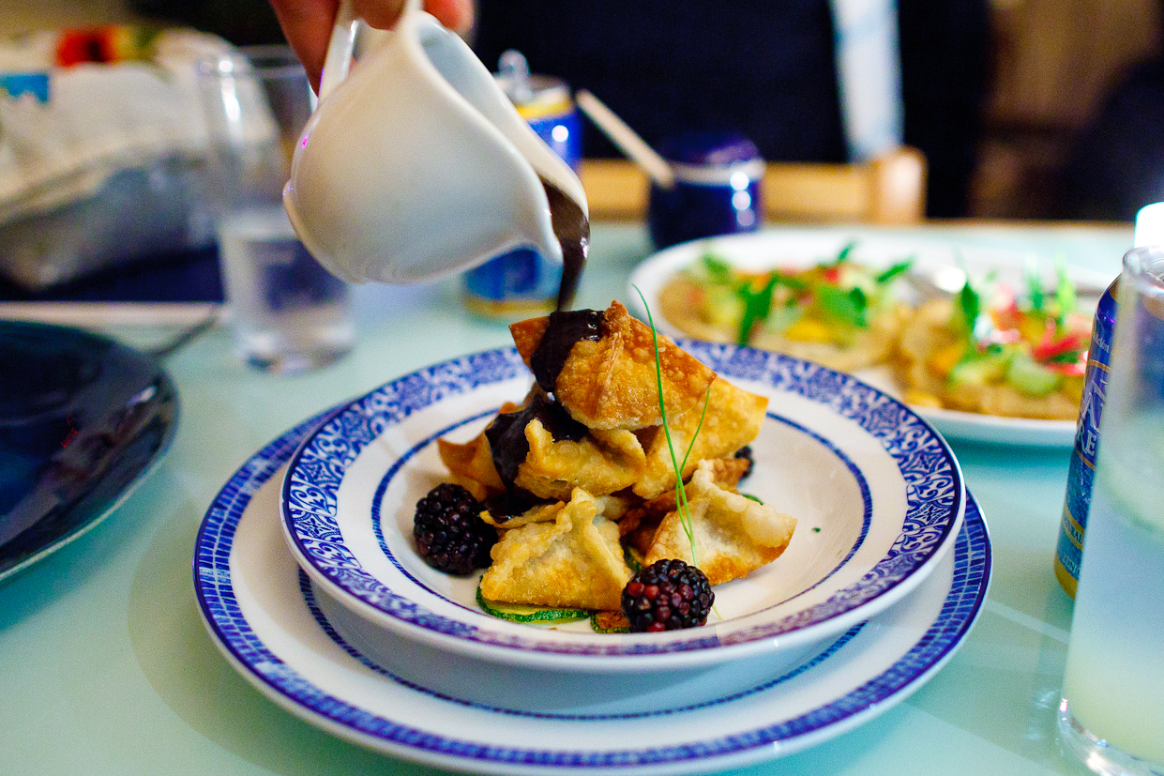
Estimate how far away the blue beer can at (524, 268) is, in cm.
62.8
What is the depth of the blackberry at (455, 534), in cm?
38.5
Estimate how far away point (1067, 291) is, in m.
0.589
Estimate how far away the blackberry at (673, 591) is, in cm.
34.9
